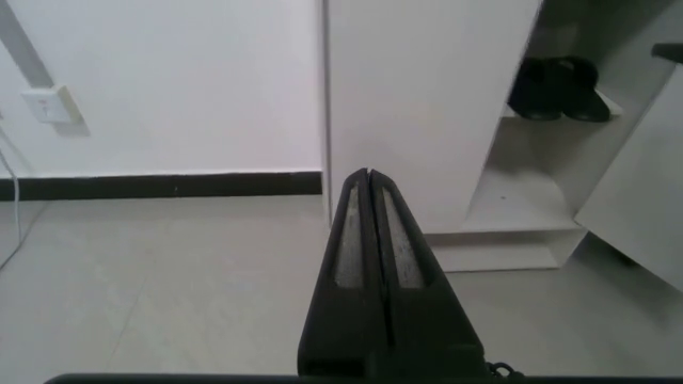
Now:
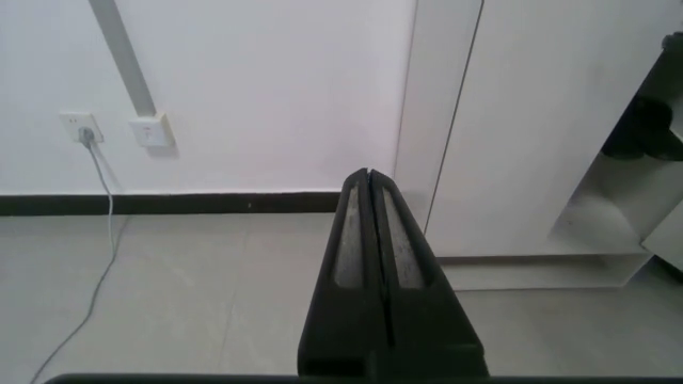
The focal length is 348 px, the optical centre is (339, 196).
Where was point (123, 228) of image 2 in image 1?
[35, 217]
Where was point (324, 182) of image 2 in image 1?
[254, 163]
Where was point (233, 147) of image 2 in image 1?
[144, 124]
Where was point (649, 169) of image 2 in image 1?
[580, 135]
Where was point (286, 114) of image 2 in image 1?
[195, 86]
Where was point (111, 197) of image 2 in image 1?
[17, 181]
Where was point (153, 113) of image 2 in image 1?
[49, 85]
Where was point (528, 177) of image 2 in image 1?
[430, 139]
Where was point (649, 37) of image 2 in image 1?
out of view
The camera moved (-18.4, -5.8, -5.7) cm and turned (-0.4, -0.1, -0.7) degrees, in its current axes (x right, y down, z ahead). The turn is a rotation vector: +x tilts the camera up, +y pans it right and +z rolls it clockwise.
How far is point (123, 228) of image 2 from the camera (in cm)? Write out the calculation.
In image 1: (35, 217)
Lens distortion: small
With the camera's turn undone = (35, 217) rotated by (0.4, 0.1, 0.7) degrees = (36, 211)
Disparity in x = 36 - 123 = -87 px
Pixels from centre = 36 - 339 = -303 px
Depth = (focal length * move right - pixels from centre * move ahead) / disparity = (348 * (-18.4) - (-303) * (-5.7)) / (-87) = (-6403.2 - 1727.1) / (-87) = -8130.3 / (-87) = 93.5 cm
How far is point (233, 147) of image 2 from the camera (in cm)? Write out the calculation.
In image 1: (144, 124)
Lens distortion: small
With the camera's turn undone = (144, 124) rotated by (0.4, 0.1, 0.7) degrees = (145, 119)
Disparity in x = 145 - 233 = -88 px
Pixels from centre = 145 - 339 = -194 px
Depth = (focal length * move right - pixels from centre * move ahead) / disparity = (348 * (-18.4) - (-194) * (-5.7)) / (-88) = (-6403.2 - 1105.8) / (-88) = -7509 / (-88) = 85.3 cm
